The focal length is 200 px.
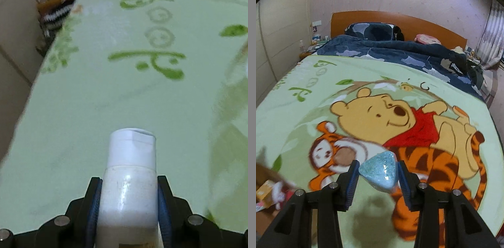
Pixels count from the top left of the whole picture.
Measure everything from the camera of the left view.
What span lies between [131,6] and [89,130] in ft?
1.552

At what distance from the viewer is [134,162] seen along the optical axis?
0.332ft

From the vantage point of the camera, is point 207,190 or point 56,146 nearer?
point 207,190

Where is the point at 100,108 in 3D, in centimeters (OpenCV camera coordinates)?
(-5.0, -3.2, 42.0)

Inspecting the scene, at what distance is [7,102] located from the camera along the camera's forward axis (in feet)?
3.443

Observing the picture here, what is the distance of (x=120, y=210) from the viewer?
0.285 ft

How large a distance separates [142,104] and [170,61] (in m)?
0.132

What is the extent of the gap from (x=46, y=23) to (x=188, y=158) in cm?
115.3

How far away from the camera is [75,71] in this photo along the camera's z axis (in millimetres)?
495

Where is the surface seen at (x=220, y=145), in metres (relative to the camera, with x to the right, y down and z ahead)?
(0.171, 0.037, 0.327)

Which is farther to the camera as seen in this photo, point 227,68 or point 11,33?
point 11,33

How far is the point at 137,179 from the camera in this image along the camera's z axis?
0.097 m

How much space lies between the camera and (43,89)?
49.7 cm

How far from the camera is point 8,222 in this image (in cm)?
34.0

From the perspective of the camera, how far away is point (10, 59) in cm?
104.1

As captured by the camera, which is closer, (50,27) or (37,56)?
(50,27)

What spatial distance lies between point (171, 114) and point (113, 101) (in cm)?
12.3
